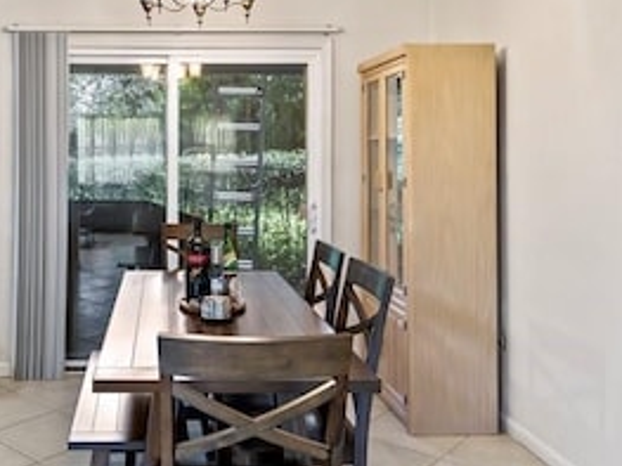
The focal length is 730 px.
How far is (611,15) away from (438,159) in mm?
1041

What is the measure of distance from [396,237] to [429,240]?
0.32m

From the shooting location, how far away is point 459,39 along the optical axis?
4.27 m

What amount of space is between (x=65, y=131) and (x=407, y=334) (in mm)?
2235

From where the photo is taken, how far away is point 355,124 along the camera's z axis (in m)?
4.63

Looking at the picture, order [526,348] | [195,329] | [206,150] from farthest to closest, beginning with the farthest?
[206,150] > [526,348] > [195,329]

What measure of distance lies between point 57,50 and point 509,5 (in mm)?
2503

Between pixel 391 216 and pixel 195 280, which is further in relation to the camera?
pixel 391 216

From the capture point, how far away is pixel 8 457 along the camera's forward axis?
10.6 feet

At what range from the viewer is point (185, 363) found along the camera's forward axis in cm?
174

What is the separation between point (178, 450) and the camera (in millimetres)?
1814

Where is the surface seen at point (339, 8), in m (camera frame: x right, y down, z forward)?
(0.17, -1.41, 4.52)

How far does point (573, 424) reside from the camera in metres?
3.40

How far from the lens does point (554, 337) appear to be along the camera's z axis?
3500mm

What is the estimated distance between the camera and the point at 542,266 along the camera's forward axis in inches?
141

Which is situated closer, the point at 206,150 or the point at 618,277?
the point at 618,277

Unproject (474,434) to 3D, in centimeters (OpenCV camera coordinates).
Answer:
(75, 95, 391)

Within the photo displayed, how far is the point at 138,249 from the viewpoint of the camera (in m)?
4.59

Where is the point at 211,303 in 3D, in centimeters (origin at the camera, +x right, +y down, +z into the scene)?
(-37, 26, 270)

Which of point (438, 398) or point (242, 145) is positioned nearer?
point (438, 398)

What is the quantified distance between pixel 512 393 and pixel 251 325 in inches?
68.8

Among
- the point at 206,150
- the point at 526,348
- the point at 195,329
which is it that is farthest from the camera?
the point at 206,150

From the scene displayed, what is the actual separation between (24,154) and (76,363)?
4.43ft
